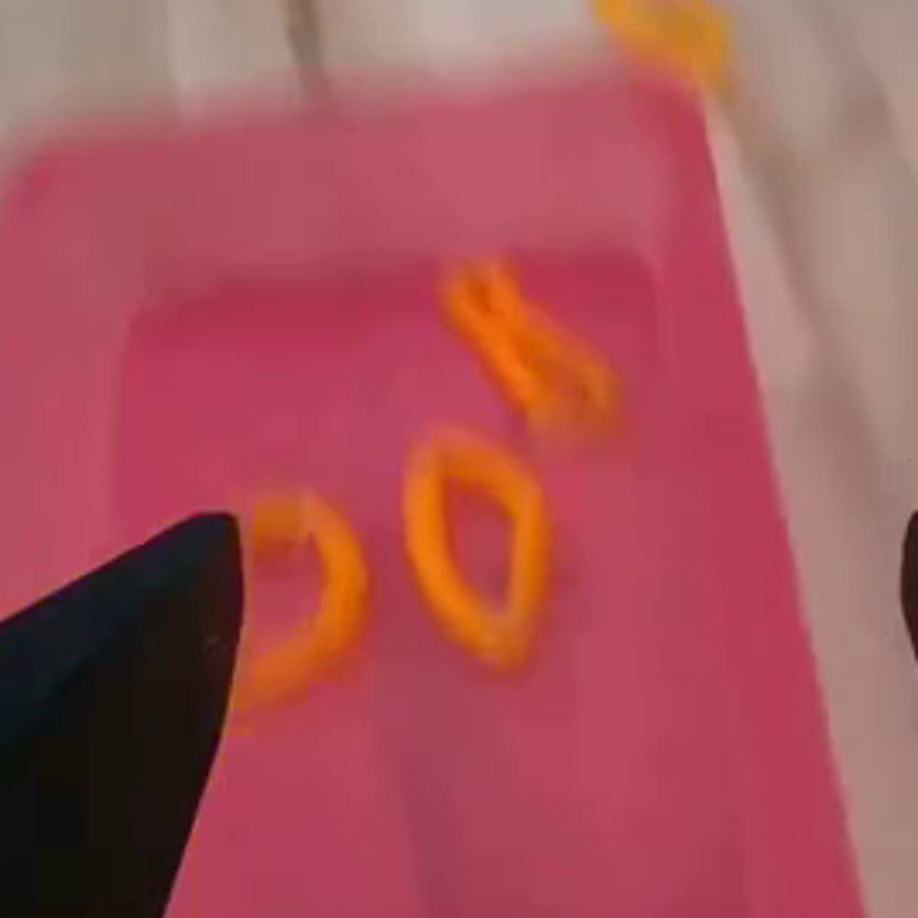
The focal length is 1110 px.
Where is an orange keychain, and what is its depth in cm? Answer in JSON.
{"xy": [453, 457], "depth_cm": 30.5}
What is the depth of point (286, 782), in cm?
27.3
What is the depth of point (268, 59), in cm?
39.8
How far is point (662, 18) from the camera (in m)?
0.39
